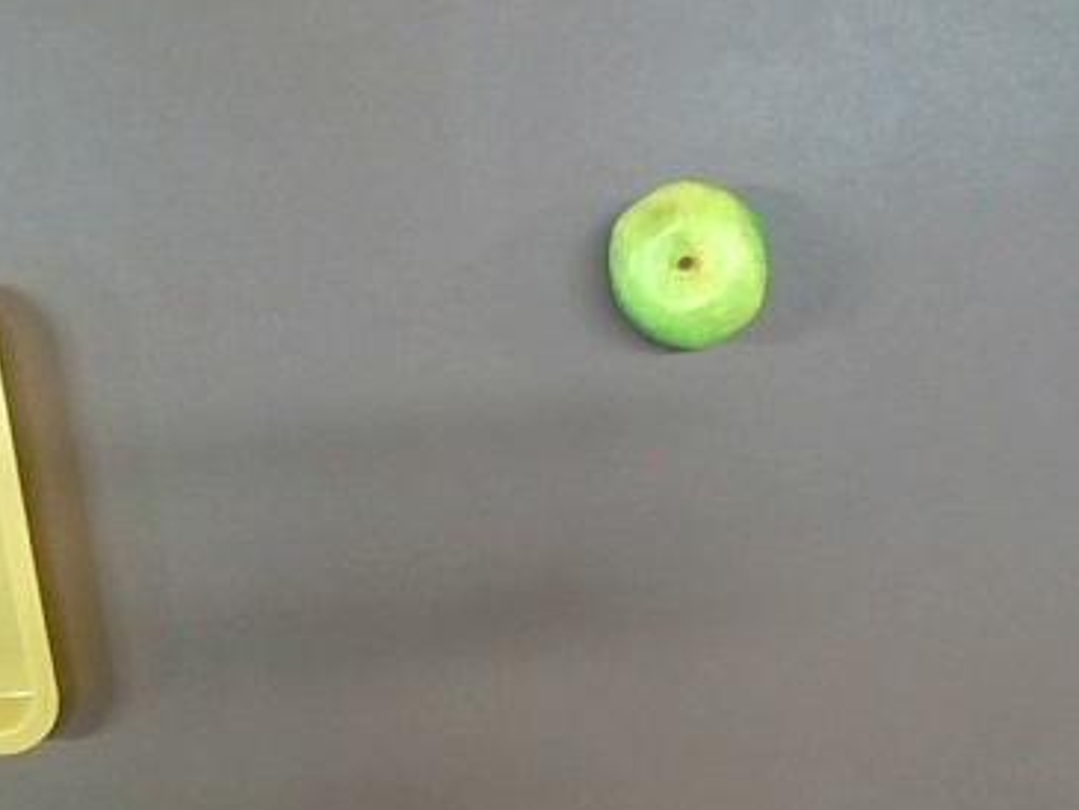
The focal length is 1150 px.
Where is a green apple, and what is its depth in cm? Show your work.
Position in the image: (690, 267)
Edges: (688, 181), (688, 347)
Size in pixels = 347 - 181 = 166 px
Physical size ≈ 7.8 cm
Distance from the camera = focal length × physical size / size in pixels = 1150 × 7.8 / 166 = 54.0 cm
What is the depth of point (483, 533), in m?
0.638
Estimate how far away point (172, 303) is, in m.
0.609
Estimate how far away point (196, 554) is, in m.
0.643
